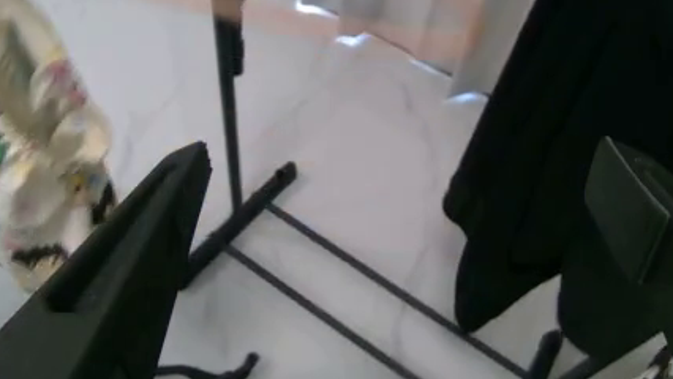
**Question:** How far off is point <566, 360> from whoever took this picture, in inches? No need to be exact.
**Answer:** 45 in

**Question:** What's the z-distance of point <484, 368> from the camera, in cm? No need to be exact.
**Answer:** 108 cm

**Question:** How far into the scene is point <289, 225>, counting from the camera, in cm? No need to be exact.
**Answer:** 123 cm

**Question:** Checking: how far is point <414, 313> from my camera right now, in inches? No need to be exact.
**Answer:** 45 in

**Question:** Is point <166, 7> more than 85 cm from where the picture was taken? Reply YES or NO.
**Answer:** YES

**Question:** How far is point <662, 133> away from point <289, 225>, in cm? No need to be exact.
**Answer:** 93 cm

